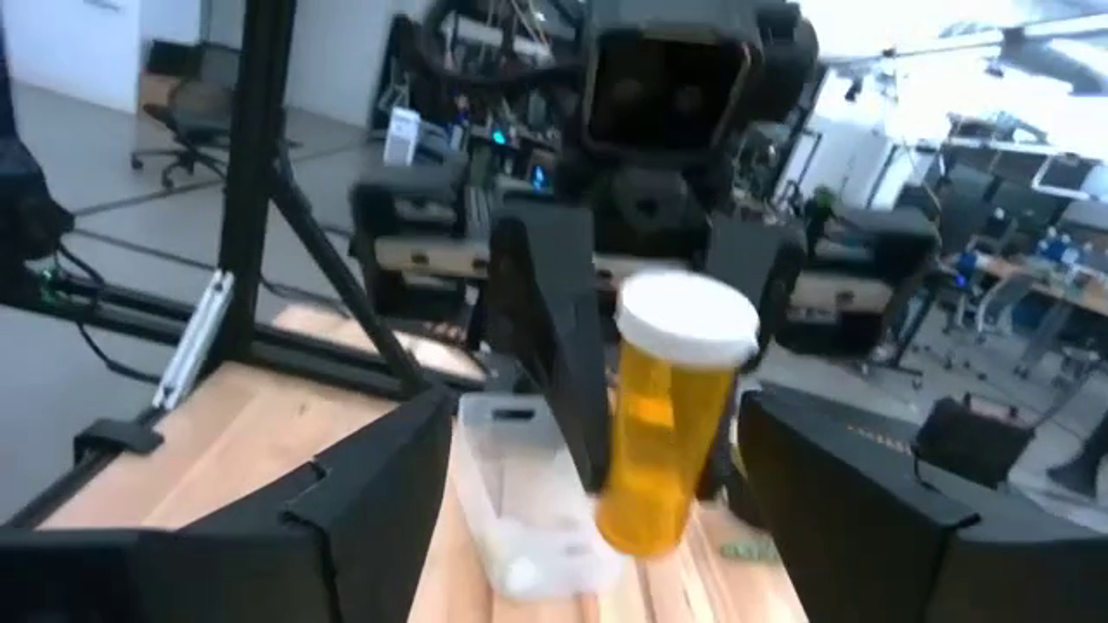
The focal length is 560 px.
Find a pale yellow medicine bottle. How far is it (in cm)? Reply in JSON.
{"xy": [686, 319], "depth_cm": 10.5}
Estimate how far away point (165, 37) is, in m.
4.726
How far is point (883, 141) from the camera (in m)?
4.853
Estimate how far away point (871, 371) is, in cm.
430.9
